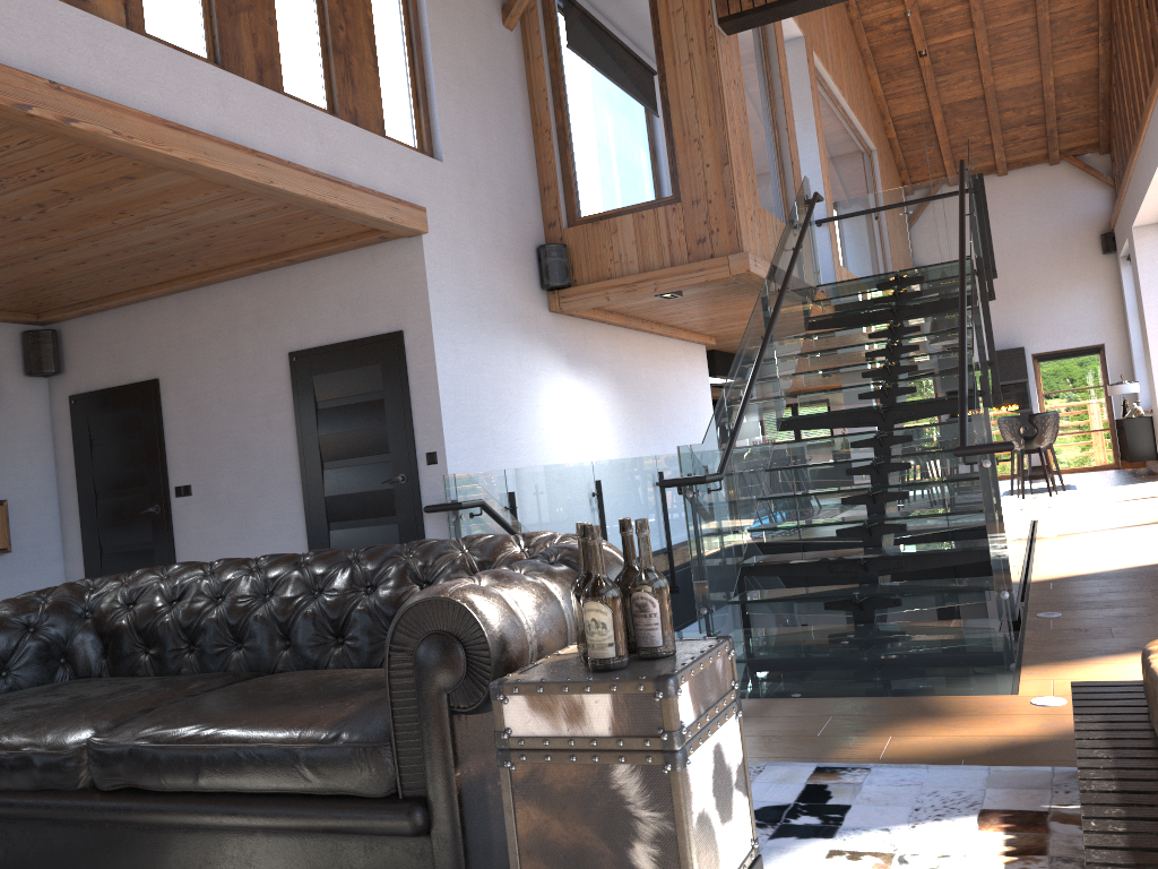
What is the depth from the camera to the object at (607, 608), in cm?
202.0
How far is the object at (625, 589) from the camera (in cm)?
217.0
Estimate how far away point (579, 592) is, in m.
2.074
